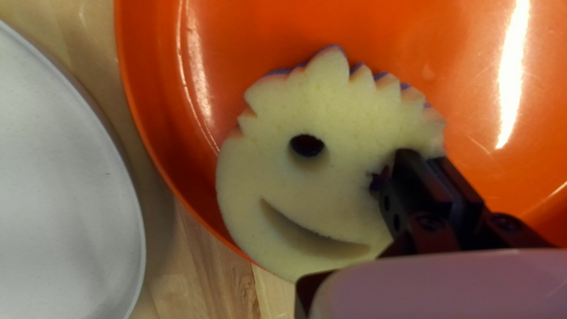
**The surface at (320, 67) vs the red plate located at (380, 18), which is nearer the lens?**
the surface at (320, 67)

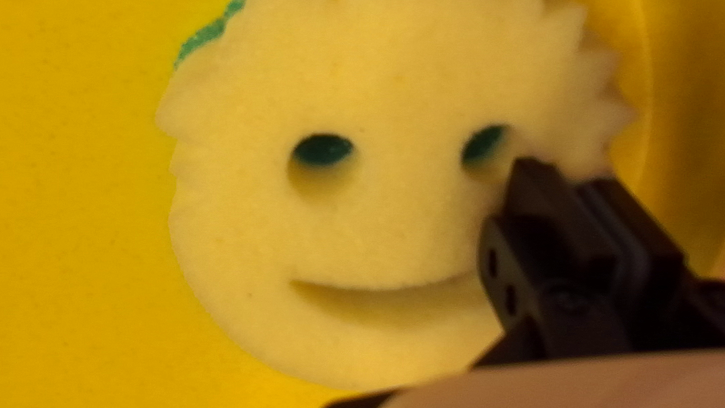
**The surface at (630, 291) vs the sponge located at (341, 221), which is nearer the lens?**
the surface at (630, 291)

